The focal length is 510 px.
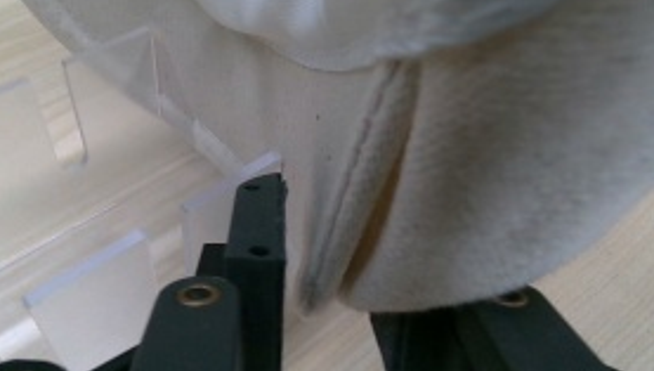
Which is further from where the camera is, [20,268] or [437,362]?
[20,268]

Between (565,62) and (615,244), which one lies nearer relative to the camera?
(565,62)

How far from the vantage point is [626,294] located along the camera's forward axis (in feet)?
0.65

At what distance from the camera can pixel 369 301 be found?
8.3 centimetres

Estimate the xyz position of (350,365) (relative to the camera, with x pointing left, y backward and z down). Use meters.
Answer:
(-0.008, -0.168, 0.060)

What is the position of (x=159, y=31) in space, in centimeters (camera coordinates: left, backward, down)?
(5.2, -15.7, -4.7)

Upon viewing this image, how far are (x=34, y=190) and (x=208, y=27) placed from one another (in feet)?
0.27

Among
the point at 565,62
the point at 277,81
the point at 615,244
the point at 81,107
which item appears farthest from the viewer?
the point at 615,244

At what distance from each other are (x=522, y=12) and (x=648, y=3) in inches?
0.52

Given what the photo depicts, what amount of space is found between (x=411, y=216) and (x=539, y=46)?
2.6 centimetres

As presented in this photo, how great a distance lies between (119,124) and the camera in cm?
17.1

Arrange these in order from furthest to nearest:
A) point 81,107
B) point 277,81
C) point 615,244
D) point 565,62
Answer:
1. point 615,244
2. point 81,107
3. point 277,81
4. point 565,62

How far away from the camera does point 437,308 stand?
8.1 centimetres

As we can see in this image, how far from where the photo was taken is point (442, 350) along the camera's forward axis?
83mm

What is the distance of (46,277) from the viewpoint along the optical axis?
0.562 feet

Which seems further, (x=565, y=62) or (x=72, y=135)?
(x=72, y=135)

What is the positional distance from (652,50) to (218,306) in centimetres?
6.3

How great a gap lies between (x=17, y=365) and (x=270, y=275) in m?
0.04

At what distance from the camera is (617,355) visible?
18.3 centimetres

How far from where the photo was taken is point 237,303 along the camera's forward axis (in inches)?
2.81

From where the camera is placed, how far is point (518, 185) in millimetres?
76

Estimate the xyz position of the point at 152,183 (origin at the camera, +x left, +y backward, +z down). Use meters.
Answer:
(0.069, -0.199, -0.001)
